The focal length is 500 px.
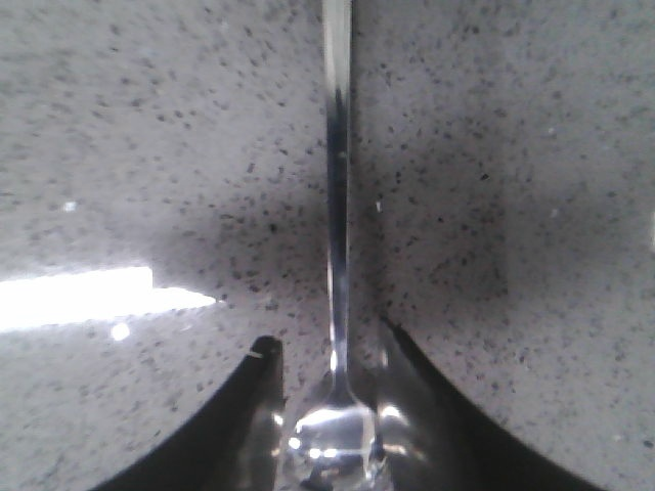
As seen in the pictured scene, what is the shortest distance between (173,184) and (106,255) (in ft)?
0.101

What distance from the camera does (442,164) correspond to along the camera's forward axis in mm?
164

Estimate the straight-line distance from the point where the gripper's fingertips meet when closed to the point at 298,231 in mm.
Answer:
58

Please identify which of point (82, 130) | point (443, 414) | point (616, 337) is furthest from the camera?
point (616, 337)

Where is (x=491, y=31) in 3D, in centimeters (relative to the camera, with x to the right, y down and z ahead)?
(5.2, -6.3, 15.9)

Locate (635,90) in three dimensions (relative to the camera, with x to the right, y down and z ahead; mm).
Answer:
(101, -47, 165)

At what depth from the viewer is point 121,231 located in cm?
15.9

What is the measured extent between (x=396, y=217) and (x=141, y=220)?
0.081 meters

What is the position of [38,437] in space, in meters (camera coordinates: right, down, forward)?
(-0.094, 0.067, 0.166)

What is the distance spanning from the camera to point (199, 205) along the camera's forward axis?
0.523 feet

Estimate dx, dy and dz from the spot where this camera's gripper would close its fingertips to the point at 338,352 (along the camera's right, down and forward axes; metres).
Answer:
(0.002, 0.008, 0.054)

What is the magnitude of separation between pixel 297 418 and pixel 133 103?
11.5cm

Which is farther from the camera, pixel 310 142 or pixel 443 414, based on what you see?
pixel 310 142

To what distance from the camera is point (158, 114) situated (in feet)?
0.507

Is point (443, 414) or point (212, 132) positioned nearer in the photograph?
point (443, 414)

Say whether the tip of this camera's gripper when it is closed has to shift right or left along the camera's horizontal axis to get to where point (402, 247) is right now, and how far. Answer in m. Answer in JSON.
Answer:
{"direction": "right", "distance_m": 0.023}

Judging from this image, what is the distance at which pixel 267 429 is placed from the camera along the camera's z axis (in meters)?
0.090

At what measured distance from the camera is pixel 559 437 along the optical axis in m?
0.182

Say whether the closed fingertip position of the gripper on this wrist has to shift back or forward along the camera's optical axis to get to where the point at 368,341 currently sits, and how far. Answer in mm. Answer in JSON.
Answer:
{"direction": "forward", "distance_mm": 54}

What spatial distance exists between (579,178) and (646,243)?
0.034 metres

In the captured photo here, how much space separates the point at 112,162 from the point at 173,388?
0.248ft

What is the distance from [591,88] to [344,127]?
0.081 metres

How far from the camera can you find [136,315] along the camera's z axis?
6.42 inches

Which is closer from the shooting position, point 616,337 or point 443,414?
point 443,414

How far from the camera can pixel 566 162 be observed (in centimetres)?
16.7

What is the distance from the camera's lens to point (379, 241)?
0.166 meters

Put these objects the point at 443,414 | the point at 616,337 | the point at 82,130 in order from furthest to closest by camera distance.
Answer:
the point at 616,337
the point at 82,130
the point at 443,414
